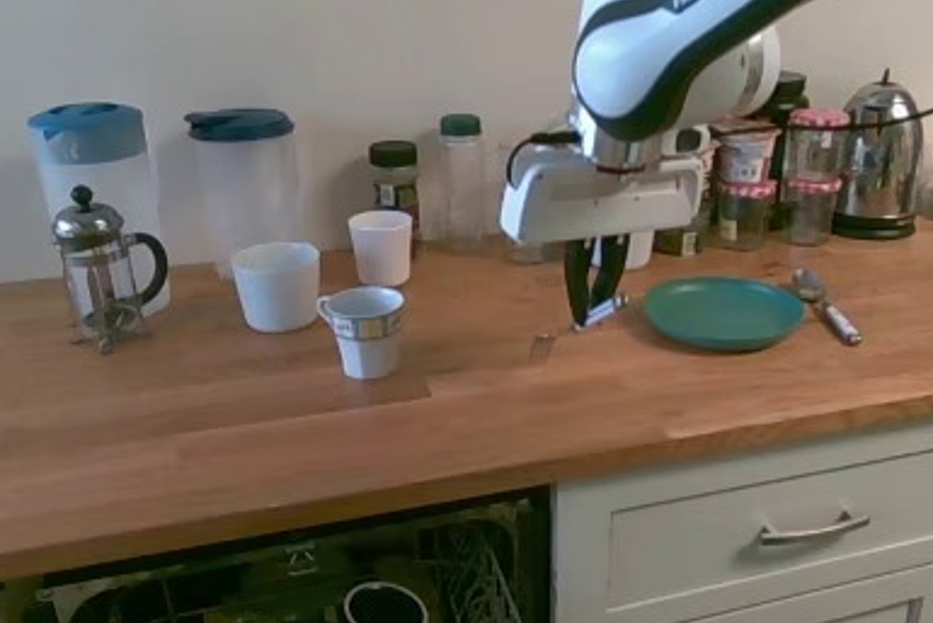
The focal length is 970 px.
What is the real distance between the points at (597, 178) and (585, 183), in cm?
1.2
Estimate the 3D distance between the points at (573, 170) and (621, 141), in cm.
13.4
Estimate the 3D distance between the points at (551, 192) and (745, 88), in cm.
19.4
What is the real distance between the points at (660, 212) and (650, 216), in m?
0.011
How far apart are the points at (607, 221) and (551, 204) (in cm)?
6.5
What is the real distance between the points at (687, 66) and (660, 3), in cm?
4.7
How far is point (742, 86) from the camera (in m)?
0.739
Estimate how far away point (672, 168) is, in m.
0.884
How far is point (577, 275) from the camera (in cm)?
92.3
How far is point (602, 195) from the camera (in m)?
0.879
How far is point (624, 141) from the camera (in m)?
0.717
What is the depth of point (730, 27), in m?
0.633
